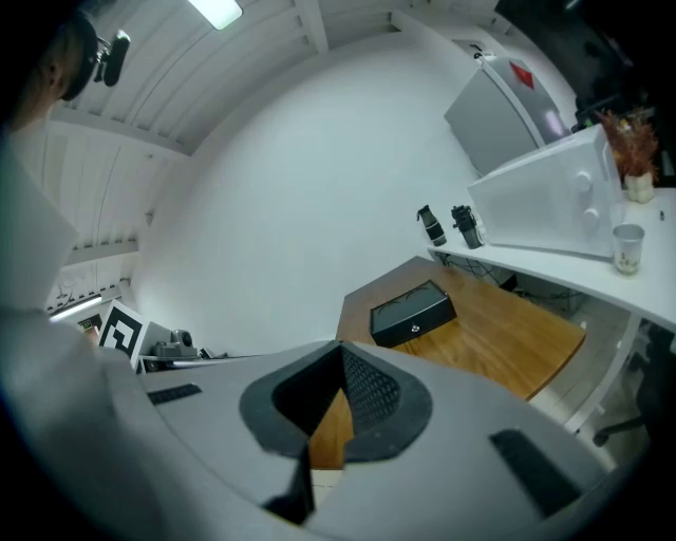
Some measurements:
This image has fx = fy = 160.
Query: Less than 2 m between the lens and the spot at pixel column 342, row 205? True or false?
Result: True
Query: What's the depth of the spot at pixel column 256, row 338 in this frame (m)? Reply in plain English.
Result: The distance from the camera to the spot at pixel column 256, row 338 is 1.340 m.
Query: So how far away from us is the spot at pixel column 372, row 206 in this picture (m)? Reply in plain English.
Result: The spot at pixel column 372, row 206 lies at roughly 1.010 m from the camera.
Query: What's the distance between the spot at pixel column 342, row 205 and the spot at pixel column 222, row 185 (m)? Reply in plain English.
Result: A straight line from the spot at pixel column 342, row 205 to the spot at pixel column 222, row 185 would be 1.068 m long.
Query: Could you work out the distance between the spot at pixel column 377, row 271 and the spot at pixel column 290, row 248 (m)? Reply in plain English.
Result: A string stretched from the spot at pixel column 377, row 271 to the spot at pixel column 290, row 248 would measure 0.640 m.
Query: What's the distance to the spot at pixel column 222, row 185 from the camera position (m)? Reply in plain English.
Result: Measured from the camera, the spot at pixel column 222, row 185 is 1.100 m away.
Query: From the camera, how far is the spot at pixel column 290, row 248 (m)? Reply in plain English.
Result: In camera coordinates, the spot at pixel column 290, row 248 has a depth of 1.129 m.
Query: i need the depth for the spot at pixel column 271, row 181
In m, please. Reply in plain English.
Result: From the viewpoint of this photo, the spot at pixel column 271, row 181 is 1.050 m away.
